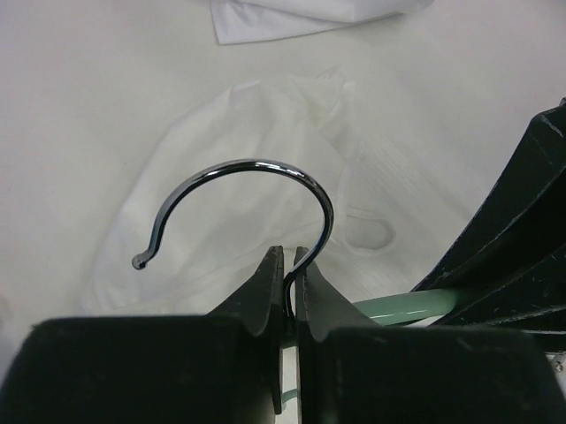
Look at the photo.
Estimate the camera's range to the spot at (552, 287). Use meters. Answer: 0.123 m
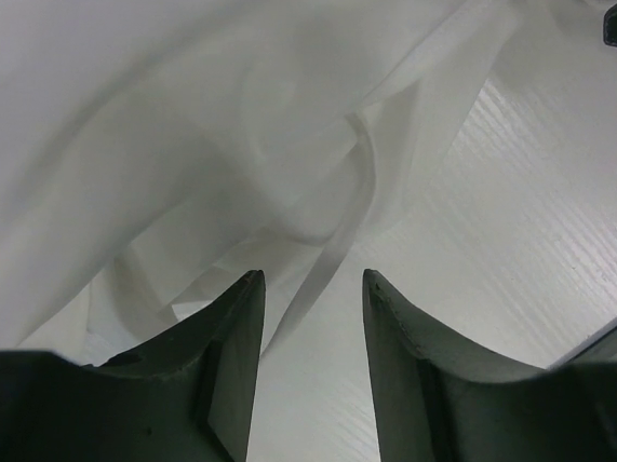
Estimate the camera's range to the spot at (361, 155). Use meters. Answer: 0.144 m
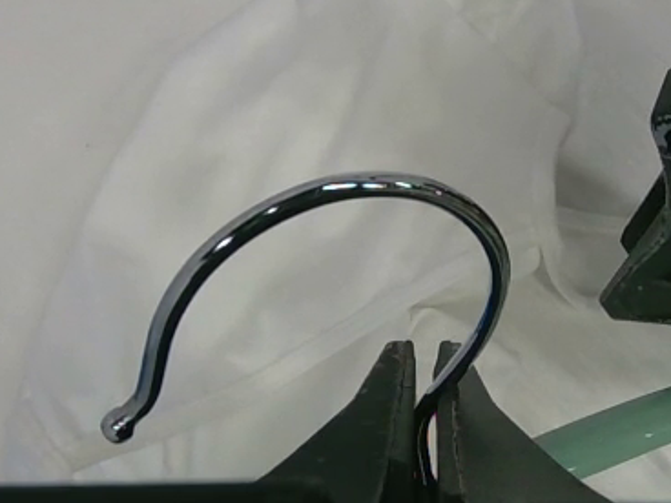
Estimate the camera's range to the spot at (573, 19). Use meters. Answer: 0.316 m
